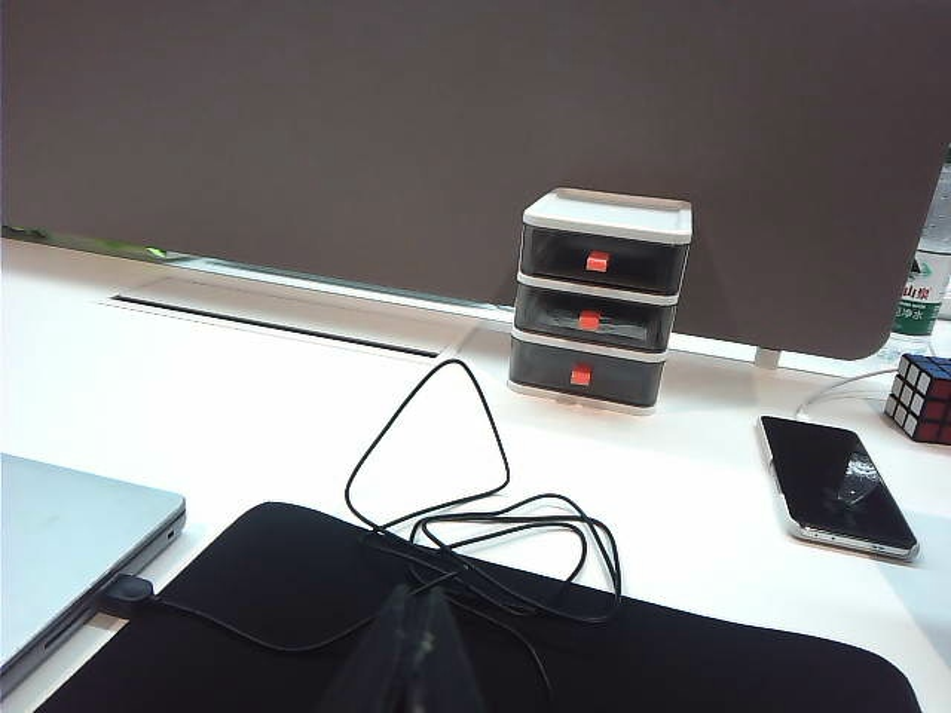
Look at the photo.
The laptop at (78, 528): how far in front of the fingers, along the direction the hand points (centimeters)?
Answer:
18.6
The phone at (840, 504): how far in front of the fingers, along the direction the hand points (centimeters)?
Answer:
27.5
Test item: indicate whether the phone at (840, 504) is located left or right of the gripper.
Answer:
right
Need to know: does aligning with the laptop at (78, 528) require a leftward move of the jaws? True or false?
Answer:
True.
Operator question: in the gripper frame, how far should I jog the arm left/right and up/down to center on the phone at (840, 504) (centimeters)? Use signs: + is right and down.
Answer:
23.9, 23.9
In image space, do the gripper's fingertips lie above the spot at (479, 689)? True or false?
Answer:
True.
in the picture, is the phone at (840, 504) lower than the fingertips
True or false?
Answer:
False.
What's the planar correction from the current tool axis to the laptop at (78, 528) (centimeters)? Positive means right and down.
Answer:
-20.5, 17.9
